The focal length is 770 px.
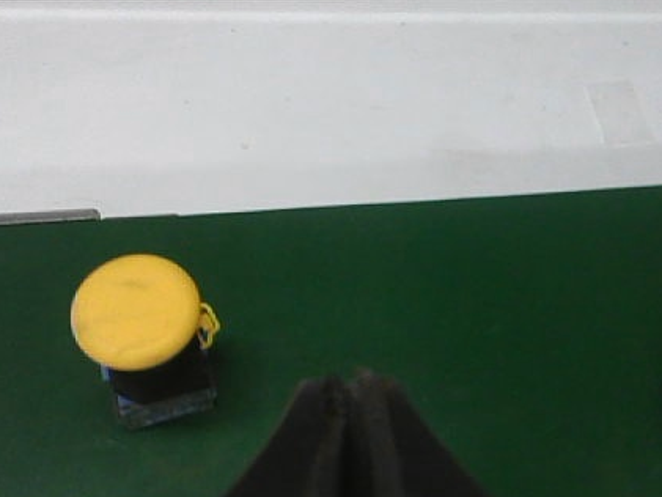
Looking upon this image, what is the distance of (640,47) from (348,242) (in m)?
0.282

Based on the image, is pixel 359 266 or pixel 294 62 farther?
pixel 294 62

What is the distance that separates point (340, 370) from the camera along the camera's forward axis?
0.305 meters

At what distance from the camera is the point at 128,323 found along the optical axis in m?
0.240

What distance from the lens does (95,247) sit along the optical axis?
0.324m

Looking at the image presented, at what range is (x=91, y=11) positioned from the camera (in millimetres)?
482

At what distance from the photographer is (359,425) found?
10.5 centimetres

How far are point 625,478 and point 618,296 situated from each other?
0.253 ft

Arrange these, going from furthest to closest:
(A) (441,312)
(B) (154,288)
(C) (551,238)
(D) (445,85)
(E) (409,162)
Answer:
(D) (445,85), (E) (409,162), (C) (551,238), (A) (441,312), (B) (154,288)

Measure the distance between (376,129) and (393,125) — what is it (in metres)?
0.011

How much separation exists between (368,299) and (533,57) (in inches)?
9.68

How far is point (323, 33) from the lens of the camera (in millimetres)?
485

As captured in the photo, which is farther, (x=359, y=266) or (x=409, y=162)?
(x=409, y=162)

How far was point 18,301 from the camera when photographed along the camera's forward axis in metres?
0.311

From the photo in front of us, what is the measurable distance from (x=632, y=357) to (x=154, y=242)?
203 millimetres

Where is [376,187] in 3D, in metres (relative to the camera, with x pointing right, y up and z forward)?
(0.026, 0.034, 0.430)

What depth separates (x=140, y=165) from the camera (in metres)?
0.428

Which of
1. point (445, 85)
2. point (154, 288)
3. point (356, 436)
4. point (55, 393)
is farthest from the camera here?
point (445, 85)

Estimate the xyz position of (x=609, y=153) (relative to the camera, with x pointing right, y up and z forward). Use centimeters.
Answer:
(16.3, 5.6, 45.1)

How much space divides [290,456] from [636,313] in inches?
10.54

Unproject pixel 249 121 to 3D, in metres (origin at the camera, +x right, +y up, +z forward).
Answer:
(-0.047, 0.073, 0.447)

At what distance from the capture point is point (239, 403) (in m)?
0.296

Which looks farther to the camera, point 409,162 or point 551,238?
point 409,162
